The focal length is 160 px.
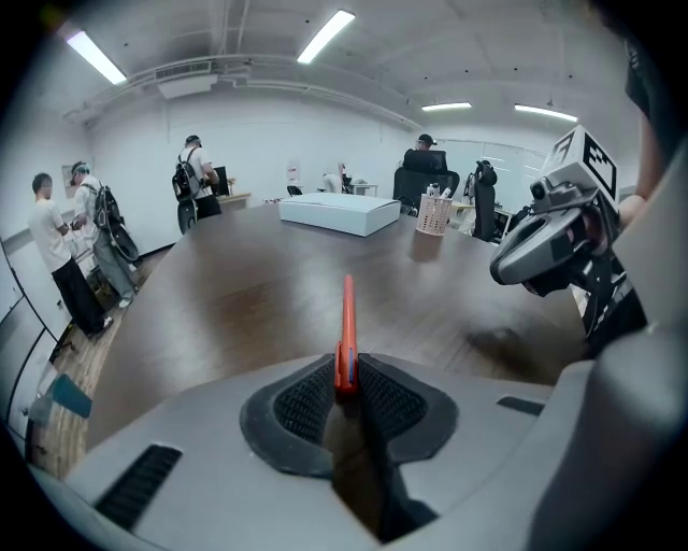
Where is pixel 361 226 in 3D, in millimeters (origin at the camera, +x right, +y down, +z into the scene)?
(38, -108, 354)

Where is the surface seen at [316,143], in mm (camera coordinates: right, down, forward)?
(-636, -2976, 3069)

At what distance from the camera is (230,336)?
13.4 centimetres

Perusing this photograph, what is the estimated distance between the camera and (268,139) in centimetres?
253.2

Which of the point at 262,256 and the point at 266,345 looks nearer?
the point at 266,345

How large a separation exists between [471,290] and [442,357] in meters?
0.139

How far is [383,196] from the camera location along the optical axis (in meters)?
4.624

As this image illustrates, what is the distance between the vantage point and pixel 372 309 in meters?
0.173

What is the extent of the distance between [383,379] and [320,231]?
1.185 feet

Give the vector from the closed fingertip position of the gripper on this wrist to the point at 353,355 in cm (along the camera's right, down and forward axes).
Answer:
(-0.2, 0.7, 0.5)

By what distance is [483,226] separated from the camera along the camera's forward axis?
1011 millimetres

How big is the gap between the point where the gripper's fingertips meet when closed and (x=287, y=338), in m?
0.067

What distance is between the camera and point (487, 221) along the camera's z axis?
1.048 m

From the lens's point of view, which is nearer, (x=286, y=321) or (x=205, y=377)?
(x=205, y=377)

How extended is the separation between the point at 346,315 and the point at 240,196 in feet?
9.541

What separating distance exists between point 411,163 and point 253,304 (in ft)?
4.598

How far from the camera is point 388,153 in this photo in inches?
163.63

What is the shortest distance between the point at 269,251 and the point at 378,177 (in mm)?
5070

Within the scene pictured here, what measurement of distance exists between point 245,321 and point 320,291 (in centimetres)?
9.3

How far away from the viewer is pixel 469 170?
337.2cm

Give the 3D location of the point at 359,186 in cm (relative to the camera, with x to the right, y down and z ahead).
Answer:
(36.3, -215.1, 367.0)

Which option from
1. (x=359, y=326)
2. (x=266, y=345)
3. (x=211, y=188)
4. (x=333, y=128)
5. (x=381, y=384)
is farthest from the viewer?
(x=333, y=128)

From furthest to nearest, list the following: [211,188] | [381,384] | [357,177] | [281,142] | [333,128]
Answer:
[357,177] > [333,128] > [281,142] > [211,188] > [381,384]

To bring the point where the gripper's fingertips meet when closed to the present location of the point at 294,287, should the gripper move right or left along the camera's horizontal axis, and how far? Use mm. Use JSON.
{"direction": "left", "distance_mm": 73}

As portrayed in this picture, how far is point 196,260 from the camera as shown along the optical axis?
264 mm

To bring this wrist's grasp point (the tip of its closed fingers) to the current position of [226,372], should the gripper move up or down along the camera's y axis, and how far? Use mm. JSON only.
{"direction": "down", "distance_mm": 27}

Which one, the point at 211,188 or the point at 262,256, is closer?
the point at 262,256
